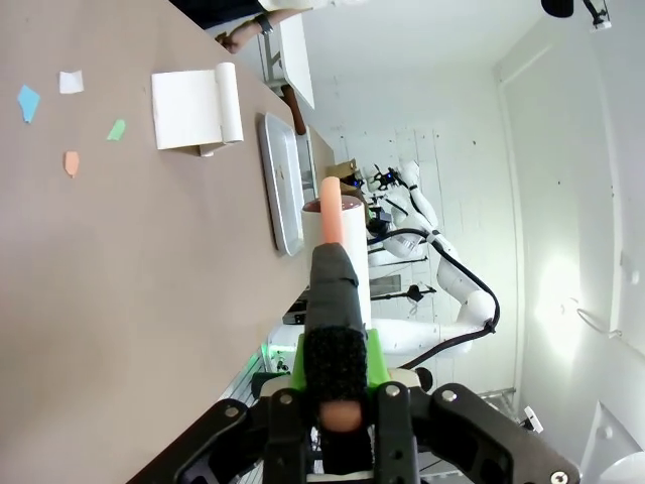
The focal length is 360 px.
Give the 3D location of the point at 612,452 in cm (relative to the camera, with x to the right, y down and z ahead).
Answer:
(201.8, 136.5, 176.5)

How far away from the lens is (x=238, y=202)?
0.66 meters

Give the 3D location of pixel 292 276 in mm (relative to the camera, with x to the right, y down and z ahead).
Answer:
(-102, 45, 1013)

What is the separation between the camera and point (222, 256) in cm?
57.2

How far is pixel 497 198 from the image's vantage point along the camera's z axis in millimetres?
3731

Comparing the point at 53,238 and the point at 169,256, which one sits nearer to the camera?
the point at 53,238

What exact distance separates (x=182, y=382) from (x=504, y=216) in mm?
3999

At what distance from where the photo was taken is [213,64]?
0.57 meters

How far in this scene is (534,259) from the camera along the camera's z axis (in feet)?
10.76

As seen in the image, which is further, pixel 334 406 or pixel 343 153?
pixel 343 153

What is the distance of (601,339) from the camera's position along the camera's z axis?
207.6 centimetres

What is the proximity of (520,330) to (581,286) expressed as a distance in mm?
1656

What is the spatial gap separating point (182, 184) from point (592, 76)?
100.13 inches

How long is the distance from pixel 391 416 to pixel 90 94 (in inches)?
14.76

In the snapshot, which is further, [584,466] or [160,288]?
[584,466]

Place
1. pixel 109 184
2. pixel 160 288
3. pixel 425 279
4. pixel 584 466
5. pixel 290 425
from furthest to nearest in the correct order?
pixel 425 279 → pixel 584 466 → pixel 160 288 → pixel 109 184 → pixel 290 425

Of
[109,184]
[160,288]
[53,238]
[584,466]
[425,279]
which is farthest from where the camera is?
[425,279]

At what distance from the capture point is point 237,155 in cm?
67.4

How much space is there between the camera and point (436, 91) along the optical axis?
12.195 ft

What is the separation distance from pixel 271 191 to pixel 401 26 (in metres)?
2.83

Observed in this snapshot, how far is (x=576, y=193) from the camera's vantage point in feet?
7.48

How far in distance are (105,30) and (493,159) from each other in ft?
13.35

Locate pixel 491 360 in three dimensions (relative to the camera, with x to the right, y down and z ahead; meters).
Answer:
(1.973, 1.214, 4.032)
